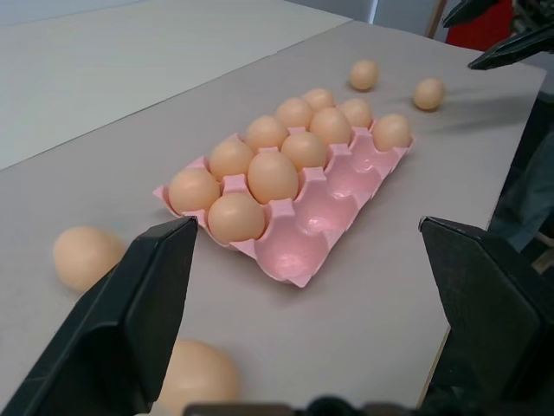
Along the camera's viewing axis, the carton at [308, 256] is 22.7 cm out.
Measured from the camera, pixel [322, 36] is 61.4 cm away.
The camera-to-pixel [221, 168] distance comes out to 26.5 cm.
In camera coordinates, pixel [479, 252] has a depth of 7.3 cm.
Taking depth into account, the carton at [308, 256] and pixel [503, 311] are 16.2 cm apart.
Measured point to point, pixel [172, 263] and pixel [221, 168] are 19.1 cm apart.
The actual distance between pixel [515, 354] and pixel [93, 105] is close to 41.8 cm.
